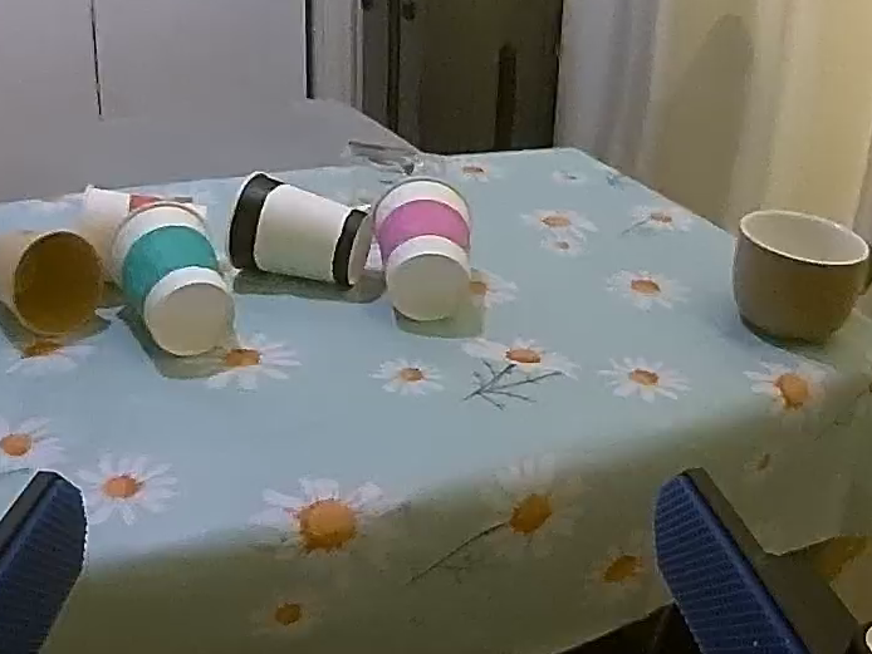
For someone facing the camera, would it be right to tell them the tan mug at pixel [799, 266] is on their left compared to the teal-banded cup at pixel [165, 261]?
Yes.
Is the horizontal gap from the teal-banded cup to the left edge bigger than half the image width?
No.
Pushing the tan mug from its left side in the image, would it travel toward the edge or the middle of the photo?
The edge.
